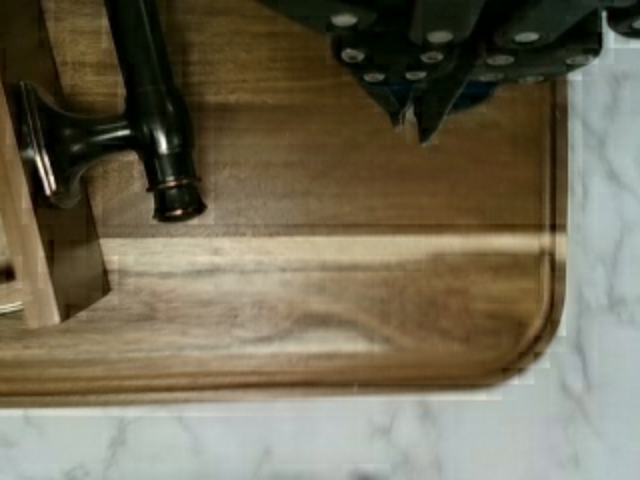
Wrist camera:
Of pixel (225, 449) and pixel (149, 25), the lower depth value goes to pixel (149, 25).
